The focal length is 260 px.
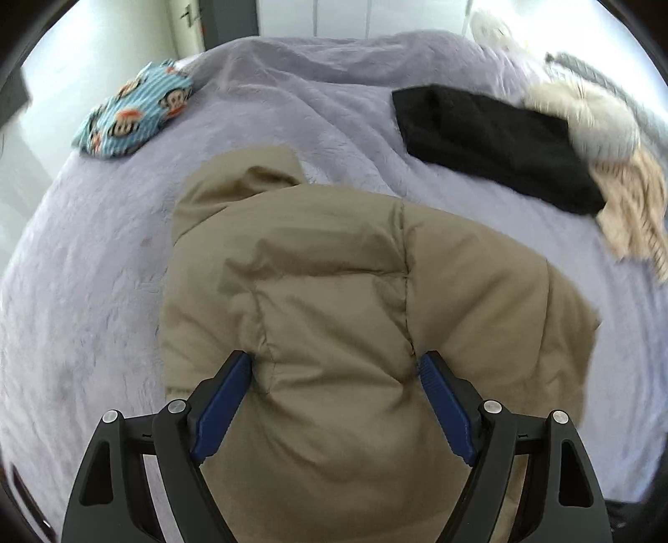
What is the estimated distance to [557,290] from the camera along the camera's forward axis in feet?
0.29

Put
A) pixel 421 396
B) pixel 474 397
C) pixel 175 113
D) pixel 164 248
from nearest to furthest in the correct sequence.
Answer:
pixel 474 397 → pixel 421 396 → pixel 164 248 → pixel 175 113

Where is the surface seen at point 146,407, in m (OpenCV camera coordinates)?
(-0.181, 0.119, 0.176)

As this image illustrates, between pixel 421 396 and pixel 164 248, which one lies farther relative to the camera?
pixel 164 248

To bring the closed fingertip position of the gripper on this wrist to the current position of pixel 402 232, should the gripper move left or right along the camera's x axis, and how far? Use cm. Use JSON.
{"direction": "right", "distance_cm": 3.0}

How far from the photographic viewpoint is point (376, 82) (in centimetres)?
51.2

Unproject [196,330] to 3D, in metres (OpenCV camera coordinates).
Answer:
(-0.072, 0.024, 0.117)

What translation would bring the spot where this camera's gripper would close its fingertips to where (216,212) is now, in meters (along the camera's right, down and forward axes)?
(-0.074, -0.078, 0.013)

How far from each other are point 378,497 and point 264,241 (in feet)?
0.41

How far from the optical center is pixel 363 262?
11.4 centimetres

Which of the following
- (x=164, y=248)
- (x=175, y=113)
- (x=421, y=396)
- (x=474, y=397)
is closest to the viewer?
(x=474, y=397)

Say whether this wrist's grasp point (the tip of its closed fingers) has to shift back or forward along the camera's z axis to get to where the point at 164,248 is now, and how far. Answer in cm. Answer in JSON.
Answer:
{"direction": "forward", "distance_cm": 12.3}

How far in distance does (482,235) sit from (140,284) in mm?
316

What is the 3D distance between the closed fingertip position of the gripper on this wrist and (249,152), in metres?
0.16

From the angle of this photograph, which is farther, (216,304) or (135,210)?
(135,210)

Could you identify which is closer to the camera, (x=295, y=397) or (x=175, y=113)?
(x=295, y=397)

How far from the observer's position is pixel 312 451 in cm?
8.6

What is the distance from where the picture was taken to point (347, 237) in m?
0.11

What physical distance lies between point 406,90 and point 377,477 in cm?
64.0

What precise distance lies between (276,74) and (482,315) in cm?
67.3

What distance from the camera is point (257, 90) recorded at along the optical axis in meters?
0.45

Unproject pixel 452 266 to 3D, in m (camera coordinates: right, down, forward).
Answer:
(0.047, -0.007, 0.098)

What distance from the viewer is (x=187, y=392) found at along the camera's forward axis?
10.6cm

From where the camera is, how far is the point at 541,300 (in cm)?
8.7

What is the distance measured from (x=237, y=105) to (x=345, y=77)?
287 millimetres

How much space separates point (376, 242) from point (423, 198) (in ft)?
0.80

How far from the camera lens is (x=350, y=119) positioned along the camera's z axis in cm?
39.8
